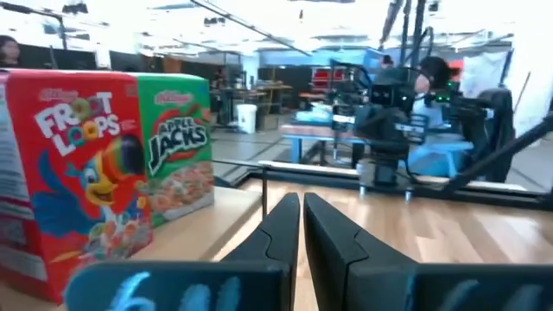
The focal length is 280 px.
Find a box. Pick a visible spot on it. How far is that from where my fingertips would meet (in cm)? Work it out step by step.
Where the fingertips would meet: at (304, 207), depth: about 11.0 cm
Box: at (174, 93), depth: about 22.5 cm
Ahead = object depth - fingertip depth = 22.5 - 11.0 = 11.5 cm
Right of the fingertips: about -9.4 cm
Down from the fingertips: about -7.1 cm
Distance = sqrt(ahead^2 + right^2 + down^2) = sqrt(11.5^2 + (-9.4)^2 + (-7.1)^2) = 16.5 cm
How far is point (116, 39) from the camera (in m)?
4.39
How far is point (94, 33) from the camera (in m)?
4.17
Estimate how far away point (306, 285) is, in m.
0.38
